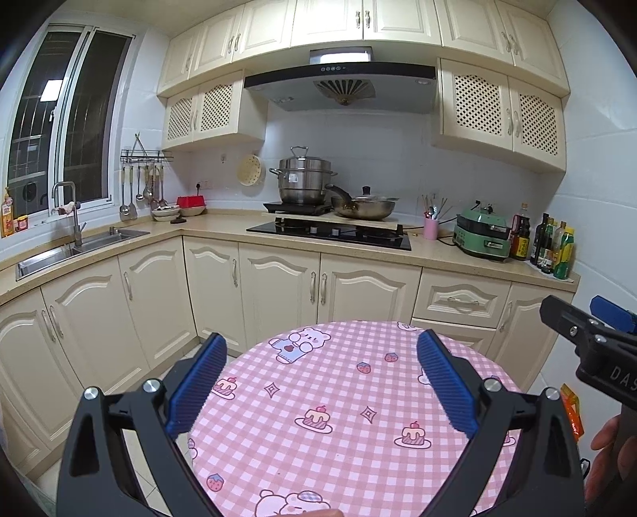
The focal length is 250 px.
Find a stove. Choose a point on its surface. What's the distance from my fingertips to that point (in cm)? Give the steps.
Where the fingertips would meet: pixel (320, 330), depth: about 13.1 cm
Stove: pixel (381, 238), depth: about 111.0 cm
Ahead = object depth - fingertip depth = 111.0 - 13.1 = 97.9 cm
Right of the fingertips: about 27.9 cm
Down from the fingertips: about -16.6 cm
Straight-line distance = sqrt(ahead^2 + right^2 + down^2) = sqrt(97.9^2 + 27.9^2 + (-16.6)^2) = 103.1 cm
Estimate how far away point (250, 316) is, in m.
1.202
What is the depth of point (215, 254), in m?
1.160
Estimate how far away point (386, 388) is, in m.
0.372
